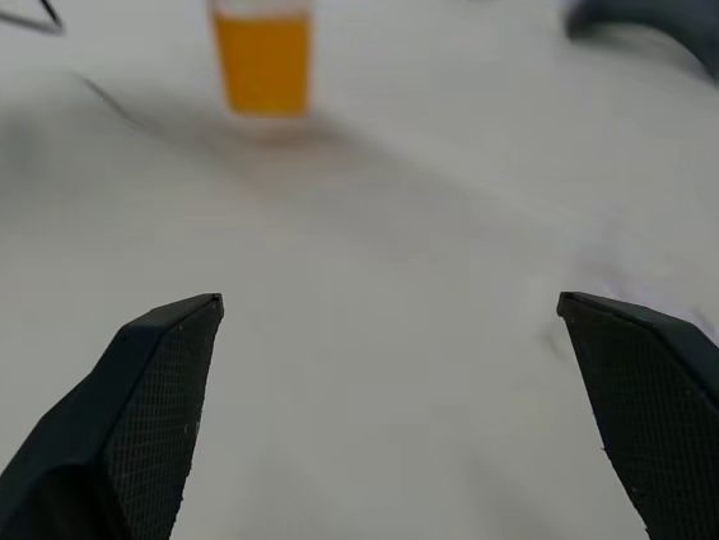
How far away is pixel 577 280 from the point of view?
0.271m

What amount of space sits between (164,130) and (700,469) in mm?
337

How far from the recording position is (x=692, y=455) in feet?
0.217

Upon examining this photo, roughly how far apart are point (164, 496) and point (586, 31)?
590 millimetres

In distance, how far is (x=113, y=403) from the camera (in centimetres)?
6.1

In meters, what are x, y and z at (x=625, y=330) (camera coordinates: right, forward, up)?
(0.043, 0.082, -0.010)

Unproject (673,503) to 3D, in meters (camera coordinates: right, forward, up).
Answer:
(0.043, 0.070, -0.032)

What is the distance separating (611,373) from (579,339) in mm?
12

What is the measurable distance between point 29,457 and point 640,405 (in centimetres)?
8.3

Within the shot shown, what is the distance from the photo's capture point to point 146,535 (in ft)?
0.212

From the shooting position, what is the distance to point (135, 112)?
1.113 feet

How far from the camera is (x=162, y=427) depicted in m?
0.070

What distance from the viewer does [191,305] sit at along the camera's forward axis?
3.62 inches

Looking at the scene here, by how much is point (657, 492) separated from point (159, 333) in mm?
76

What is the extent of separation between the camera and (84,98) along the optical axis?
346 mm

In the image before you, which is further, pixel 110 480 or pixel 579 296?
pixel 579 296

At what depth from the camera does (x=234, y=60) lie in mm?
313

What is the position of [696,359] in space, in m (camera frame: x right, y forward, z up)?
(0.046, 0.069, -0.012)

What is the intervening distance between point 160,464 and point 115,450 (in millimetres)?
13
